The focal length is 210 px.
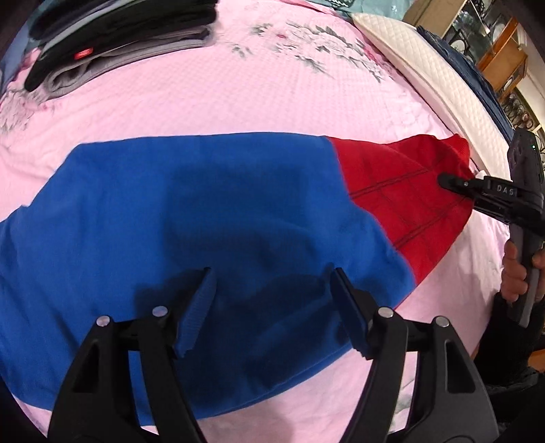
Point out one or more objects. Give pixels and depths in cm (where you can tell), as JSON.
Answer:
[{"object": "pants", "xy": [204, 211], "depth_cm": 12.2}, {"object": "pink bedsheet", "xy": [238, 95], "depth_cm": 18.7}, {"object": "white quilted pillow", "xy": [425, 67]}]

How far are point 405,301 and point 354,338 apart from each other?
0.334 feet

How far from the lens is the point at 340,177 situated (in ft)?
0.490

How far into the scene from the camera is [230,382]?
8.8 cm

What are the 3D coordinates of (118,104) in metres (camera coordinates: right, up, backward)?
(-0.160, 0.117, -0.150)

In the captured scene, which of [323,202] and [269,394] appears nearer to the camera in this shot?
[269,394]

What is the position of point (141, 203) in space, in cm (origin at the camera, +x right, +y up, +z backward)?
(-8.4, 0.9, -11.6)

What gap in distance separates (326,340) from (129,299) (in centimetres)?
11.8

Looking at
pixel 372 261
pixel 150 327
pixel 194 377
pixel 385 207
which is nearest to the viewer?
pixel 150 327

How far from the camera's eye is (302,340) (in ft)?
0.335

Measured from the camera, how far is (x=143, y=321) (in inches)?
2.47

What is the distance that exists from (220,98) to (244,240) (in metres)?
0.148

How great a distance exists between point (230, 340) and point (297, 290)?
0.048 metres

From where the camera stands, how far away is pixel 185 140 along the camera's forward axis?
5.31 inches

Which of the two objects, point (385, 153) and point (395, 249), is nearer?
point (395, 249)

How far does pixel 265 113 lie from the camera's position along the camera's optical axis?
18.5 cm

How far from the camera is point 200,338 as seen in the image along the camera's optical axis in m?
0.096

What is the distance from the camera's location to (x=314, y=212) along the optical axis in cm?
13.3
